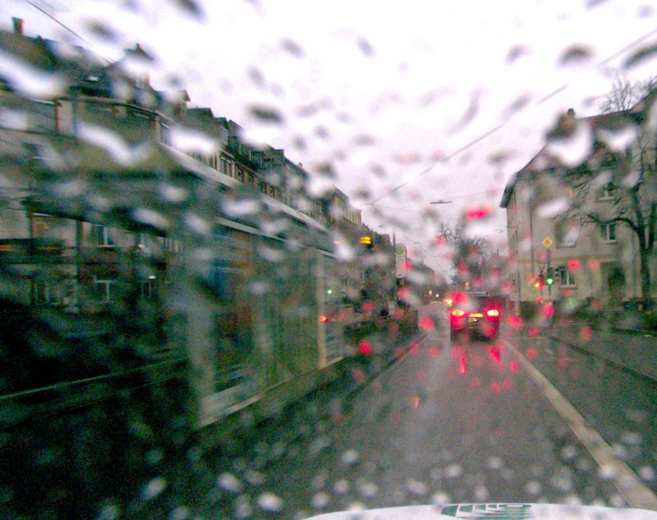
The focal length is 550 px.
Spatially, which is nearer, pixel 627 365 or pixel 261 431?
pixel 261 431

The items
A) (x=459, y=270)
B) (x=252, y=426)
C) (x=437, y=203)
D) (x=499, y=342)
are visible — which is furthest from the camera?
(x=459, y=270)

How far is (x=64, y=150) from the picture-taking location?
5.73 metres

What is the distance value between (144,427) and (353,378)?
6.10 m

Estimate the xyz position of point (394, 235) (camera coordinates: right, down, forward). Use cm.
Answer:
(232, -85, 1934)

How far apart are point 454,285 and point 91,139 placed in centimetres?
6368

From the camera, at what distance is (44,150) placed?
562 centimetres

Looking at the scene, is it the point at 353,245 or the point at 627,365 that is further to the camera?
the point at 353,245

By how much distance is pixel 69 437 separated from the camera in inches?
147

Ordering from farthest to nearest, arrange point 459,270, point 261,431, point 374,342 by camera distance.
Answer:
point 459,270 > point 374,342 > point 261,431

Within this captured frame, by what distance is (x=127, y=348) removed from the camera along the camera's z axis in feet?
16.9

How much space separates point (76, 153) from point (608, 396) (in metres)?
6.91

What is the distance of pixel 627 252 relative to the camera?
112 ft

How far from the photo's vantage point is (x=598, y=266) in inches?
1394

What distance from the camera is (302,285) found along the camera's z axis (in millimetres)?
8432

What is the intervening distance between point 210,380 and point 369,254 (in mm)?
9689

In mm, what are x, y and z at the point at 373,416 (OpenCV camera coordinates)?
(595, 2003, 7189)

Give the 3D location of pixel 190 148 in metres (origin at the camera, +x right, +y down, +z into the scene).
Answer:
(-1.14, -0.96, 5.49)

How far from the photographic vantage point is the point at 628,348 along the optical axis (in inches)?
497

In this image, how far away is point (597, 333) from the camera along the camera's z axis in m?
18.7

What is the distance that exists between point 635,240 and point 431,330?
17.6 m

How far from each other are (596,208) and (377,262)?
1084 inches

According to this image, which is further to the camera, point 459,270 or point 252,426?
point 459,270
